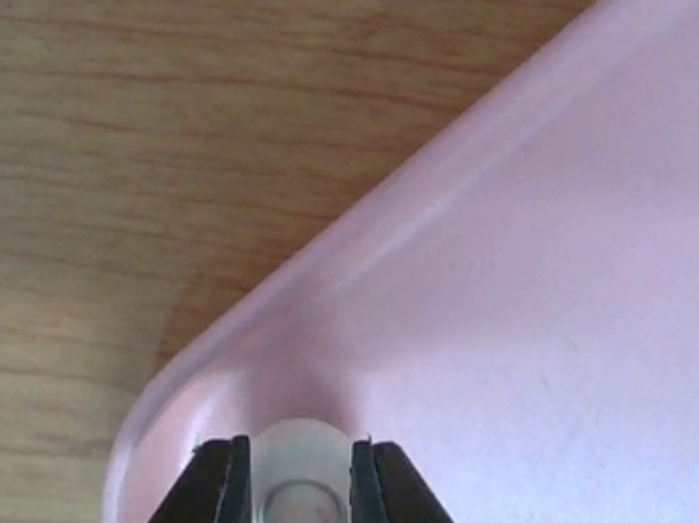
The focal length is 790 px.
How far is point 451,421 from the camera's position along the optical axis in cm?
11.6

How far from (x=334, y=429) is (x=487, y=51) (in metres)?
0.054

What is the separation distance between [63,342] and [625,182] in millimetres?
81

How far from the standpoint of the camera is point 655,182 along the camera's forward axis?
0.347 feet

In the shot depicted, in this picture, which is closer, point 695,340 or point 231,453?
point 231,453

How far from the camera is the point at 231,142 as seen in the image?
0.344 ft

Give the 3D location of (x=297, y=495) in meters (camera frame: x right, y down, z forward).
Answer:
(-0.006, 0.027, 0.093)

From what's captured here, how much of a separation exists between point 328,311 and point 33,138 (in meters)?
0.047

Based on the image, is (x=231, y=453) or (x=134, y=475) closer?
(x=231, y=453)

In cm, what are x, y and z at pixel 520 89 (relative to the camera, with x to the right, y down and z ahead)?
(2.2, -2.2, 10.2)

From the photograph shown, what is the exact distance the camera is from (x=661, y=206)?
107 mm

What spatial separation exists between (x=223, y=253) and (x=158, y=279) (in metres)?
0.010

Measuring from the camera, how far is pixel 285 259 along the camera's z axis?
0.110 m

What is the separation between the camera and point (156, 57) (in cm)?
10.1

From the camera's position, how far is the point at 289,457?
0.100 meters

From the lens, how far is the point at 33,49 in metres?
0.100

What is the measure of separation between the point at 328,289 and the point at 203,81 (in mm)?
33

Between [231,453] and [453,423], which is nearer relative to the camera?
[231,453]

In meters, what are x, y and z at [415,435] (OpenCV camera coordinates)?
(0.009, 0.025, 0.116)

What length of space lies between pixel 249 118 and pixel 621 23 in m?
0.049

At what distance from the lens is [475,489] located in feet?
0.391
